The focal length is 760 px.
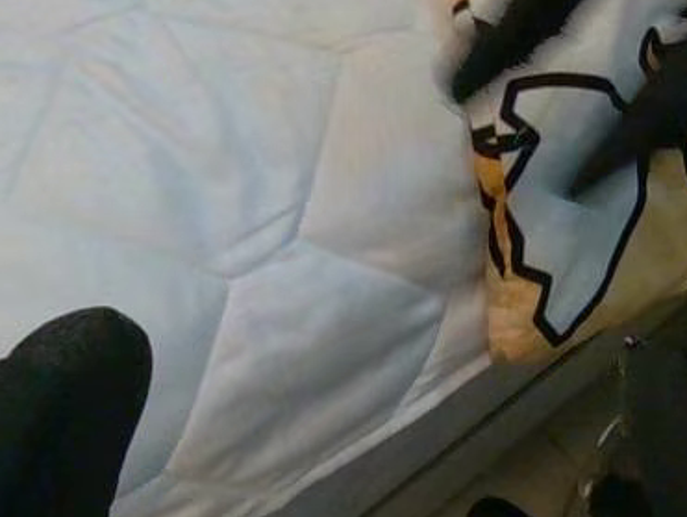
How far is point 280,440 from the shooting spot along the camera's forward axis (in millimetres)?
312

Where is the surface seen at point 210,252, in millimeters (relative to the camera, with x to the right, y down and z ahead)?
(-52, -2, 291)

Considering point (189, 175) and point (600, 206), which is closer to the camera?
point (189, 175)

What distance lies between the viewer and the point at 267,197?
0.30 meters

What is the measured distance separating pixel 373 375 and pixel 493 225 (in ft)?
0.28

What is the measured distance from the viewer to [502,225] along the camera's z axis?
13.08 inches

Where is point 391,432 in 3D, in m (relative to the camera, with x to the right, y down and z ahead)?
(0.023, 0.082, 0.351)

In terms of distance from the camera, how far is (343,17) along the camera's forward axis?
331mm

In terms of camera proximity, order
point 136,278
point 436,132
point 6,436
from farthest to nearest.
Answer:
point 436,132 → point 136,278 → point 6,436

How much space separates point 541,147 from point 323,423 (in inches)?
6.01

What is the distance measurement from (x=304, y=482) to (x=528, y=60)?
20.2cm

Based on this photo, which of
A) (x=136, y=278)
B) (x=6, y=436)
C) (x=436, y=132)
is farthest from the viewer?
(x=436, y=132)

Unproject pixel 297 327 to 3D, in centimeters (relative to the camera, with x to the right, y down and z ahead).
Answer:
(-1.8, 2.8, 30.0)

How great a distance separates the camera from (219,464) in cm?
29.8

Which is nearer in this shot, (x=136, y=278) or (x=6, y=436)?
(x=6, y=436)

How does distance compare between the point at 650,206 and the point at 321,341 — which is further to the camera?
the point at 650,206

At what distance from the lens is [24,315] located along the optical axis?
0.876 ft

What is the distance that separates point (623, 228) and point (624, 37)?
88 millimetres

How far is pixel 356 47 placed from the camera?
0.33 m

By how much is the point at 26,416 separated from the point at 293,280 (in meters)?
0.23

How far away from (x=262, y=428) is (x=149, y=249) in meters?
0.09

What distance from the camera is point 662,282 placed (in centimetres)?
37.4

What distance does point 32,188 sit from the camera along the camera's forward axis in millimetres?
287
